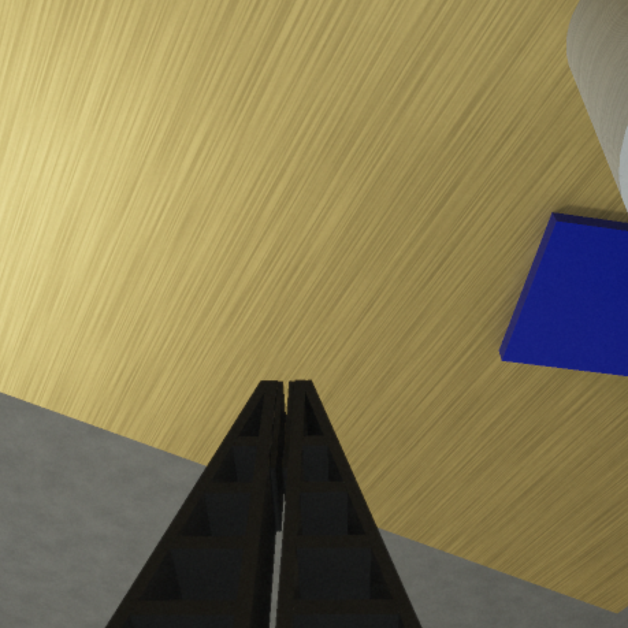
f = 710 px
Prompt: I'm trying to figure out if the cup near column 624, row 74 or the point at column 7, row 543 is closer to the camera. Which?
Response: the cup near column 624, row 74

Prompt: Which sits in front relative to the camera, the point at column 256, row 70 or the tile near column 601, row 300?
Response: the point at column 256, row 70

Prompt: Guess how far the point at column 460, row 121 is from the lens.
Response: 31.0 centimeters

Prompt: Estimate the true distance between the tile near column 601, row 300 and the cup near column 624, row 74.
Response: 16.7 centimeters

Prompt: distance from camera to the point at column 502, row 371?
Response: 39.5 centimeters

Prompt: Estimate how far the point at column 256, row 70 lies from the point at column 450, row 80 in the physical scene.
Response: 8.2 centimeters

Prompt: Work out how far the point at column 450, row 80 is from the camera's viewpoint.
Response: 30.0 centimeters

